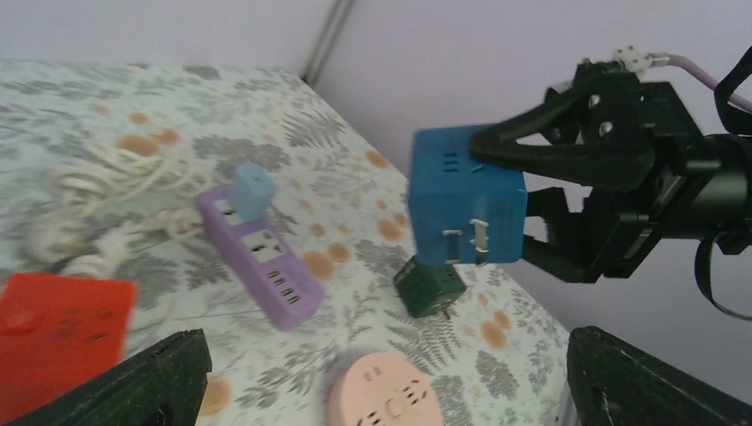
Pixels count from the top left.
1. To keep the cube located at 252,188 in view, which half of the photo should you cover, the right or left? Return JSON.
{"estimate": "right"}
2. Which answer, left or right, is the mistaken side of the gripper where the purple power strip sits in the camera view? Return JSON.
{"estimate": "right"}
